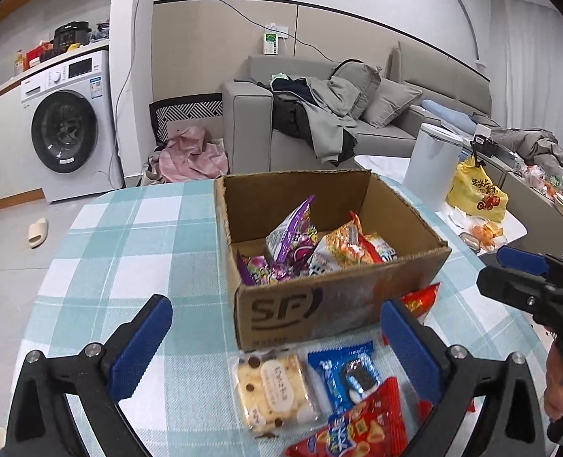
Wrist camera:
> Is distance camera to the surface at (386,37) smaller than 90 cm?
No
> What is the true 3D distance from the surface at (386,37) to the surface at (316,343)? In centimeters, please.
I'd say 271.2 cm.
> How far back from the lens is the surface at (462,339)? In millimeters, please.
Its depth is about 282 mm.
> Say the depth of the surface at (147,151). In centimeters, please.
Close to 171.9 cm.
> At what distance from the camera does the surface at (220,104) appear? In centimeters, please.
Its depth is about 196.4 cm.
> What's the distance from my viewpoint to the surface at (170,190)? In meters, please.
It's 0.555 m away.
